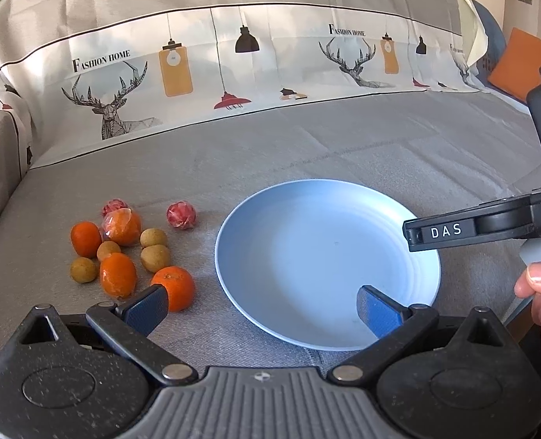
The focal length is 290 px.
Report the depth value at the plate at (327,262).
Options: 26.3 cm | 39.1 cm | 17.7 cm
26.3 cm
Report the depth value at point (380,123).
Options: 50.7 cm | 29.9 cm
50.7 cm
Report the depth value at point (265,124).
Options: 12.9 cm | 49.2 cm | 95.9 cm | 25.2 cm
49.2 cm
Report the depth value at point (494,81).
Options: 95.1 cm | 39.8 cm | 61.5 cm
95.1 cm
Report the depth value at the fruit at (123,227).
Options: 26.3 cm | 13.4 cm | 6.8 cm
26.3 cm
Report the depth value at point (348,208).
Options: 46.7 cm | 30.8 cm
30.8 cm
